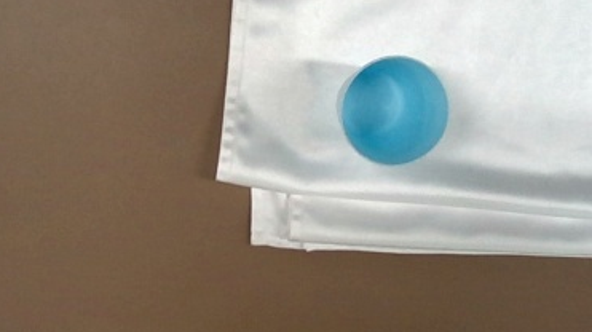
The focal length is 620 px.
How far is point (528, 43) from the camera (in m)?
0.496
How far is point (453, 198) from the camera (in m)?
0.512
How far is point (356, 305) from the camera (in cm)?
53.6
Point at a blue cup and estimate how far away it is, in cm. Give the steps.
Position in the image: (393, 106)
Edge pixels: (370, 63), (417, 157)
Size in pixels = √((417 - 370)² + (157 - 63)²) = 105 px
Real size ≈ 8.0 cm
Distance = focal length · real size / size in pixels = 620 · 8.0 / 105 = 47.2 cm
